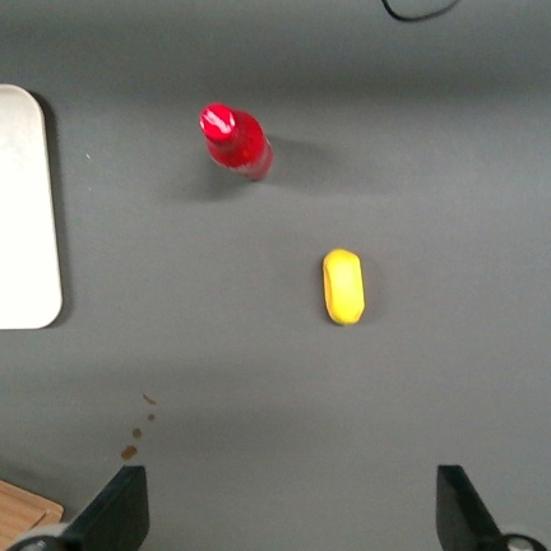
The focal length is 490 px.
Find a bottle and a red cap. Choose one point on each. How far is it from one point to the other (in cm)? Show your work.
Bottle: at (239, 146), depth ≈ 39.7 cm
Red cap: at (218, 126), depth ≈ 36.4 cm
Difference across the image ≈ 1.1 cm
Depth difference = 39.7 - 36.4 = 3.3 cm
Total distance = sqrt(difference across the image^2 + depth difference^2) = sqrt(1.1^2 + 3.3^2) = 3.5 cm
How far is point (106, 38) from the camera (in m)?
0.525
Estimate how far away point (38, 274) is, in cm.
56.2
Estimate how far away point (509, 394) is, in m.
0.588
